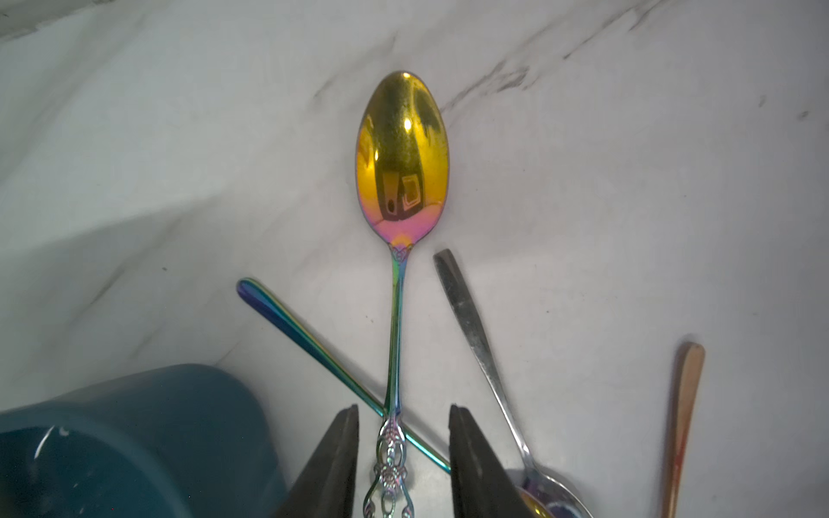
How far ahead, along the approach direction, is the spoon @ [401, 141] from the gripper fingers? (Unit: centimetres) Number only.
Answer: 6.2
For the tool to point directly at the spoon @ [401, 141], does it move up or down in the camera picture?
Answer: up
